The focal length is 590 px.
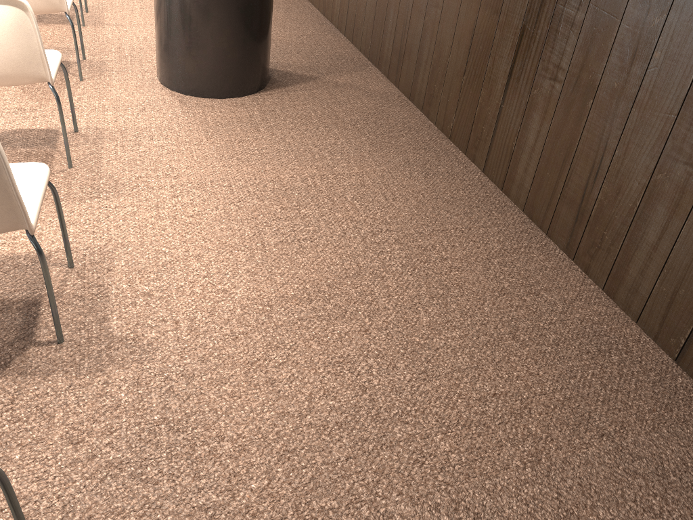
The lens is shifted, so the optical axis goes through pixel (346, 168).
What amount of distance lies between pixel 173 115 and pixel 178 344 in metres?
1.93

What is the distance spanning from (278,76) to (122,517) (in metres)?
3.36

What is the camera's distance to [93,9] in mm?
5409

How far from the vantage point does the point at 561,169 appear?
2911mm

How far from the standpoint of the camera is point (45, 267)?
75.7 inches

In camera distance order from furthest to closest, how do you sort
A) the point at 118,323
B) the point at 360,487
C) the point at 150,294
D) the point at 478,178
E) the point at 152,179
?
the point at 478,178 > the point at 152,179 > the point at 150,294 > the point at 118,323 > the point at 360,487

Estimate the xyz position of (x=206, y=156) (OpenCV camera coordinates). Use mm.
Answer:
(-786, -69, 3338)

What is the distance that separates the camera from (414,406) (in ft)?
6.63

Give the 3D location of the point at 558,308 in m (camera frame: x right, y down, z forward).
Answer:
(0.92, 0.60, 2.56)

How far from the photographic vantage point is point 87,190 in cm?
290

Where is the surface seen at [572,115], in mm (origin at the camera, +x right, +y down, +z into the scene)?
(1071, -251, 2816)

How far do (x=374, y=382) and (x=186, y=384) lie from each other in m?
0.64

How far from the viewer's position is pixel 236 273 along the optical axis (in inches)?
98.7

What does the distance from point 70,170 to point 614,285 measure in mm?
2685

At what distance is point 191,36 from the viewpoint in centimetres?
382

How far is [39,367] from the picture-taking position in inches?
77.8

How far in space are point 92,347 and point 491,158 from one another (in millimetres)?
2327

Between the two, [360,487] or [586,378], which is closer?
[360,487]

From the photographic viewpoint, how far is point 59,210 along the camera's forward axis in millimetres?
2261

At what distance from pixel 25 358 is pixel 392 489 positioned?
128 cm

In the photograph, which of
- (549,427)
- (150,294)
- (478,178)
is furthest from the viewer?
(478,178)

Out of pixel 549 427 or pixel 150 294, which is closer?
pixel 549 427

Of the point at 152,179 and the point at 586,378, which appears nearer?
the point at 586,378
